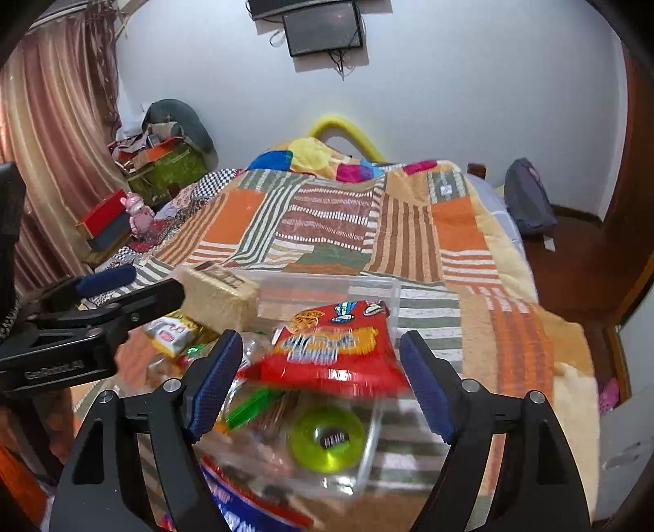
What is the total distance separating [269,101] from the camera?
1.256 m

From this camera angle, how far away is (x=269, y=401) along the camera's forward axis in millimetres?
153

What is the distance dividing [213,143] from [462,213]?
1690mm

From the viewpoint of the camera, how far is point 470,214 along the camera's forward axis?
44.8 centimetres

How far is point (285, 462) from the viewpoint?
157 mm

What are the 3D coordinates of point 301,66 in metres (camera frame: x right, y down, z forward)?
(-0.099, -1.142, 1.067)

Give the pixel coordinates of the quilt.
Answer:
(408,233)

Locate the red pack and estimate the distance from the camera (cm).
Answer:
[331,348], 13.1 cm

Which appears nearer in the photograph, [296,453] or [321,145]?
[296,453]

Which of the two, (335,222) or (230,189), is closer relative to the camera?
(335,222)

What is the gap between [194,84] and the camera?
119.2 cm

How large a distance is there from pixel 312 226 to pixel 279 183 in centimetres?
22.6

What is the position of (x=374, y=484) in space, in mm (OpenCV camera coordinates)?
(41, 159, 137)

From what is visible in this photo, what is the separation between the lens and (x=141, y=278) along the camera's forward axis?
47.4 cm

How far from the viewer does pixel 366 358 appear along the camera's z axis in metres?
0.120

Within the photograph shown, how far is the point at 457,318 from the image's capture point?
22.0cm

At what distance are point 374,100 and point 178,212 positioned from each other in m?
1.170

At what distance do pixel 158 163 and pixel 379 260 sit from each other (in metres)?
1.508
